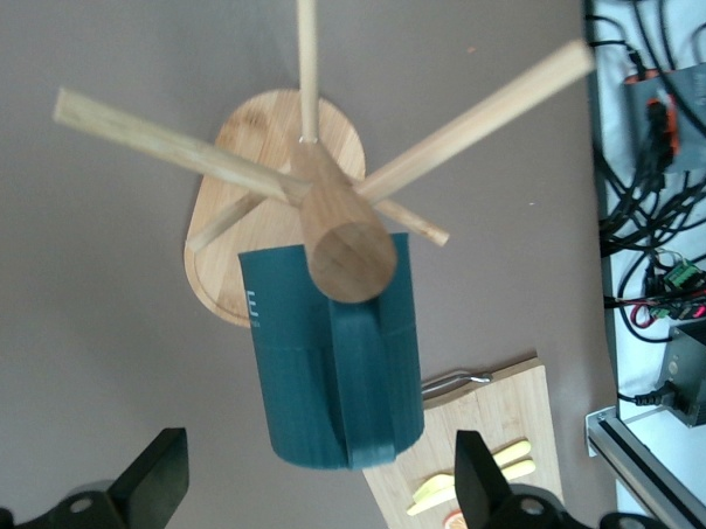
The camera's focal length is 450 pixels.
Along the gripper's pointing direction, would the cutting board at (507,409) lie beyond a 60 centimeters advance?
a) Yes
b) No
b)
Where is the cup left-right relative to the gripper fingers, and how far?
0.7 centimeters to the right.
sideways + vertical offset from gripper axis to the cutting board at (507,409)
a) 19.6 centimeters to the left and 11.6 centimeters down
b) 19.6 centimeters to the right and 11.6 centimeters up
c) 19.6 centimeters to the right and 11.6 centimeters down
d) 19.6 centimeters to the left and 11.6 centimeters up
c)
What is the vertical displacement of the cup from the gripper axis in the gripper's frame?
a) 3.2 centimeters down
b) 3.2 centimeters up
b)
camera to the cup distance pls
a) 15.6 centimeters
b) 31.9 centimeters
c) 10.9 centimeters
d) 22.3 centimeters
a)
